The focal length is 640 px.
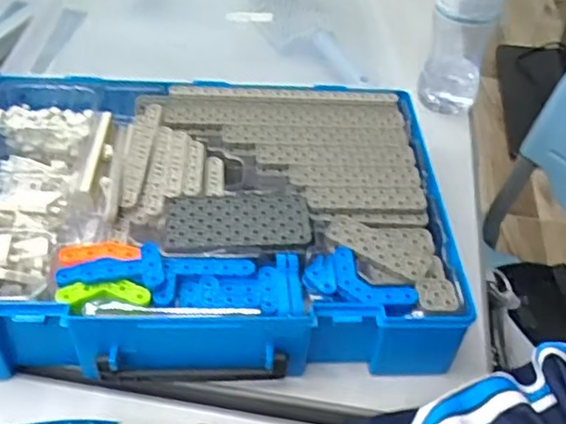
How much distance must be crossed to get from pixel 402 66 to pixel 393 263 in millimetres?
452

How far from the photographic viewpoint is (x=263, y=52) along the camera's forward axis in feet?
2.423

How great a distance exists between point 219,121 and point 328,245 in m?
0.161

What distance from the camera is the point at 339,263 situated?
43.0 centimetres

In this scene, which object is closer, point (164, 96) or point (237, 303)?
point (237, 303)

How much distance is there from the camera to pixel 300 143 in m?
0.522

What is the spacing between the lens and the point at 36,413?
41.7 centimetres

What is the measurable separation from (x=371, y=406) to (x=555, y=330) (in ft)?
1.325

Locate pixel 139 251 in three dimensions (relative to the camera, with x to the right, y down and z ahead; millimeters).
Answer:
(-93, 26, 421)

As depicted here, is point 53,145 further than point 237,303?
Yes

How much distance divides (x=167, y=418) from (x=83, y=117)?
27.0cm

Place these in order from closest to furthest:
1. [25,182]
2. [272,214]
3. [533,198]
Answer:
1. [272,214]
2. [25,182]
3. [533,198]

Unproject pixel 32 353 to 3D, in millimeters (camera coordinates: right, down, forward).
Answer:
(-163, 92, 422)

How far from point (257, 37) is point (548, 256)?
1.021 metres

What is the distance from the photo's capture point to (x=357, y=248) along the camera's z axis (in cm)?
44.4

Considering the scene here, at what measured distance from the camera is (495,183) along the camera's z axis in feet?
5.015

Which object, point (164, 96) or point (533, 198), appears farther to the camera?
point (533, 198)

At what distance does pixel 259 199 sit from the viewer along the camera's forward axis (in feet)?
1.549

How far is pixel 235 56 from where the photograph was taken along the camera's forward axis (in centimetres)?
75.1

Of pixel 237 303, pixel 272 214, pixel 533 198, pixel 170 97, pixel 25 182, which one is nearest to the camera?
pixel 237 303

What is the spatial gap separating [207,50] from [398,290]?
445 millimetres

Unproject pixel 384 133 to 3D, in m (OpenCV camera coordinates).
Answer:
(0.085, -0.066, 0.538)

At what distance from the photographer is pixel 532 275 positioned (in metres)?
0.783
